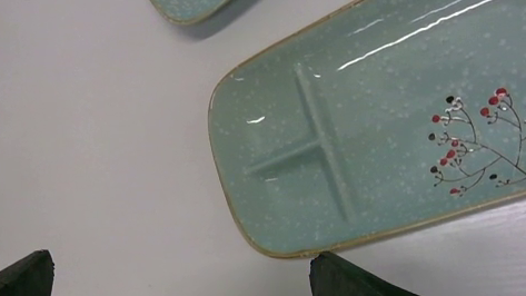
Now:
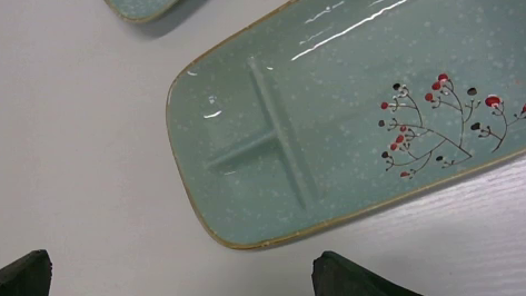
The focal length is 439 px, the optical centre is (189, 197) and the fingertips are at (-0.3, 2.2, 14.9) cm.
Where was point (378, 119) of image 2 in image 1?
[428, 132]
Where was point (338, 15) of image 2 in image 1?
[392, 23]
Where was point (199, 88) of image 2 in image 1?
[243, 92]
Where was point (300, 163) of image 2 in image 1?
[344, 173]
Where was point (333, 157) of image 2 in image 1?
[378, 169]
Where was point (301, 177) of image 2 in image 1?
[345, 188]
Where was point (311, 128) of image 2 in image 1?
[357, 138]
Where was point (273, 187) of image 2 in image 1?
[314, 196]
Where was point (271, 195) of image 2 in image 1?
[312, 204]
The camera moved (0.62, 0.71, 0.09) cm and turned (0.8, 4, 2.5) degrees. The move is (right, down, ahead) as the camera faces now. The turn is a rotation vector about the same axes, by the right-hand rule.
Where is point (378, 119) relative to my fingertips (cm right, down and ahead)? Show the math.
Same point in image 1: (428, 132)
Lens distortion: small
Without the rotation = (428, 132) rotated by (-0.8, -4, -2.5) degrees = (386, 131)
Parallax in y = 131 - 119 = 12 px
Pixels from centre = 131 - 197 = -66 px
Depth = (focal length × move down - pixels from centre × move ahead) / parallax = (439 × 0.71 - (-66) × 0.09) / 12 = (311.69 - (-5.94)) / 12 = 317.63 / 12 = 26.5 cm
Right of the camera = (x - centre x) × depth / focal length = (378 - 189) × 26.5 / 439 = 11.4 cm
Down from the camera = (y - centre y) × depth / focal length = (119 - 197) × 26.5 / 439 = -4.7 cm
Offset = (right, down, depth) - fingertips = (11.4, -4.7, 26.5) - (-0.3, 2.2, 14.9) = (11.7, -6.9, 11.6) cm
If I closed now, would that point be between the fingertips? no
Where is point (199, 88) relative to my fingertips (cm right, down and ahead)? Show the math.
Same point in image 1: (243, 92)
Lens distortion: small
Without the rotation = (243, 92) rotated by (-0.8, -4, -2.5) degrees = (208, 97)
Parallax in x = 208 - 199 = 9 px, too small to triangulate
Depth ≈ 29.8 cm
Right of the camera = (x - centre x) × depth / focal length = (199 - 189) × 29.8 / 439 = 0.7 cm
Down from the camera = (y - centre y) × depth / focal length = (88 - 197) × 29.8 / 439 = -7.4 cm
Offset = (right, down, depth) - fingertips = (0.7, -7.4, 29.8) - (-0.3, 2.2, 14.9) = (1.0, -9.6, 14.9) cm
If I closed now, would that point be between the fingertips? no
